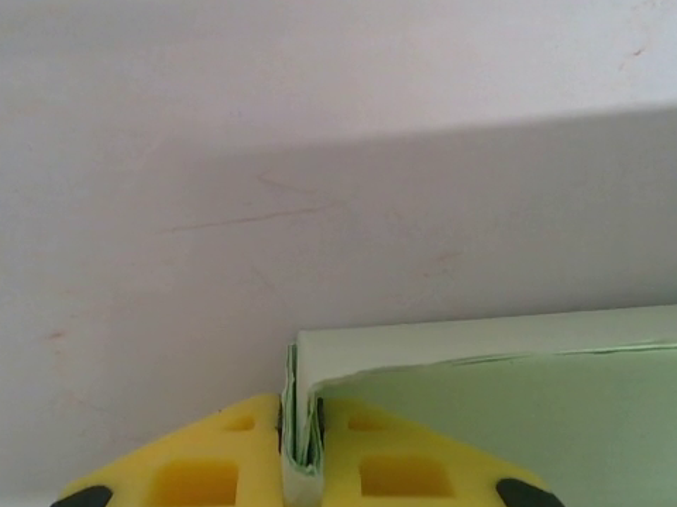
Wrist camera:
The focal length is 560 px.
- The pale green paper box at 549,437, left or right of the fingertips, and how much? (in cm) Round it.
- Relative to the jaws, the side-to-side position of the pale green paper box at 549,437 is 5 cm to the right.
